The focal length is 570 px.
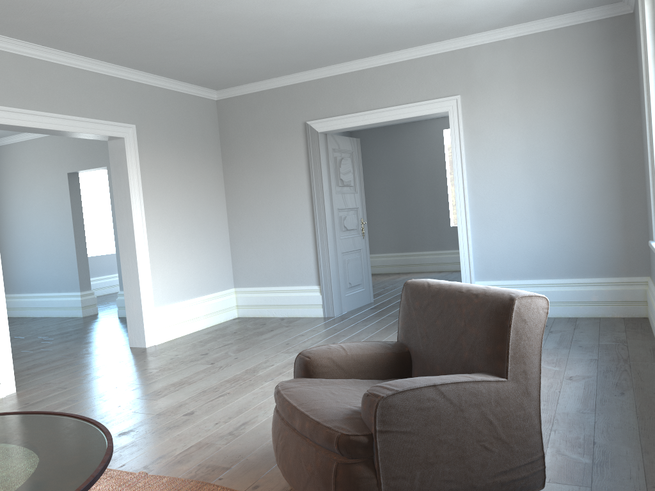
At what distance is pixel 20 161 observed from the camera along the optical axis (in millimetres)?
8525

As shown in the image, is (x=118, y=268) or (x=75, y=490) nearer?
(x=75, y=490)

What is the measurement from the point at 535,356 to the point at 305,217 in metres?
4.55

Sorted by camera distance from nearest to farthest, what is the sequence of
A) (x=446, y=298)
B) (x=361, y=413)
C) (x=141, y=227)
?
(x=361, y=413)
(x=446, y=298)
(x=141, y=227)

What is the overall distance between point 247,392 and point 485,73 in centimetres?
374

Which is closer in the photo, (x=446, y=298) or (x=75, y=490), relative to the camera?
(x=75, y=490)

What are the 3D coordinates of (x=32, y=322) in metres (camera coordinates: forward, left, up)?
(8.05, 4.19, -1.15)

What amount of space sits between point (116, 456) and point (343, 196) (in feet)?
14.1

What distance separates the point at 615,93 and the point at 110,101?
4.62 metres

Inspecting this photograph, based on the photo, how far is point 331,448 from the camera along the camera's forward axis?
6.11 feet

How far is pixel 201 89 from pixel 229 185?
116 cm

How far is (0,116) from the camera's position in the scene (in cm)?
438

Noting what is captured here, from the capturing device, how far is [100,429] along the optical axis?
1.92 metres

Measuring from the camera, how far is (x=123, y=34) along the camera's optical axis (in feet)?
15.0

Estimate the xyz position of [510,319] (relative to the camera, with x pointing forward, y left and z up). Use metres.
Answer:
(2.04, -0.66, -0.28)

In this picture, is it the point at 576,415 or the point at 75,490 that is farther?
the point at 576,415

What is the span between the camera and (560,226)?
5.28 meters

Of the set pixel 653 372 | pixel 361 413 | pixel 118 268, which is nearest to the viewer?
pixel 361 413

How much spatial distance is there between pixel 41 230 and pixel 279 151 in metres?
4.26

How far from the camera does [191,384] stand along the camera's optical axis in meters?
4.14

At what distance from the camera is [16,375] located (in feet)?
16.1

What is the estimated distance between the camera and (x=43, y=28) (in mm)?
4291

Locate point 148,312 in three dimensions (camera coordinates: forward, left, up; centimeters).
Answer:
(564, 178, -71)
